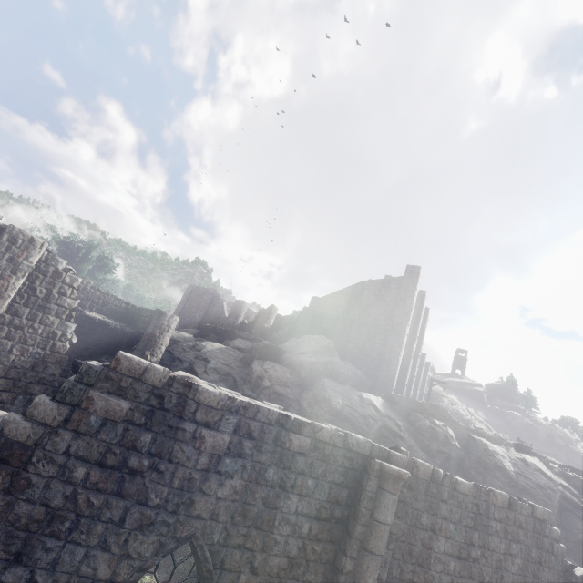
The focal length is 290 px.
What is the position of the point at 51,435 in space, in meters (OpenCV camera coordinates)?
(-4.41, 2.65, 5.35)

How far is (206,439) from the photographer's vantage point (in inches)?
245

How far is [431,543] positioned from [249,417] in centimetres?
658

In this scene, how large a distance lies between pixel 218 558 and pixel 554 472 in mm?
23724

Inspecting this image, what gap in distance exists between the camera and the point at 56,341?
12984 mm

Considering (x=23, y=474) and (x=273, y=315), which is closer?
(x=23, y=474)

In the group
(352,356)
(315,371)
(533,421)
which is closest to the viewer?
(315,371)

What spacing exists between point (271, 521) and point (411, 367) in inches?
1161

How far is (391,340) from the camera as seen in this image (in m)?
26.0

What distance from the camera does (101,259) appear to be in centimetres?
4053

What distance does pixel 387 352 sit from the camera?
25.6 meters

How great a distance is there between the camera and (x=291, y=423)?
7.09 metres

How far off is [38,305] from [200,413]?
10847 millimetres

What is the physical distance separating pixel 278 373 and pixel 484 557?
13387 mm

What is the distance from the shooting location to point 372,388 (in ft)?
82.3

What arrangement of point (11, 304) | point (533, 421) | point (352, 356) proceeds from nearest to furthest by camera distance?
1. point (11, 304)
2. point (352, 356)
3. point (533, 421)

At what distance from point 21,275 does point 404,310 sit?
2604 centimetres

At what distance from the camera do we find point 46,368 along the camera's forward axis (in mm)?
12805

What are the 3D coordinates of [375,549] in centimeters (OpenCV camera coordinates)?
(198, 606, 684)

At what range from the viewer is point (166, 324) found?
21562 mm

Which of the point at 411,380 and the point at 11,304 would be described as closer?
the point at 11,304

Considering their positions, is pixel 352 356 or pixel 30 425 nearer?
pixel 30 425

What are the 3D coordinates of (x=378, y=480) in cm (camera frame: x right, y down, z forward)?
(221, 479, 739)
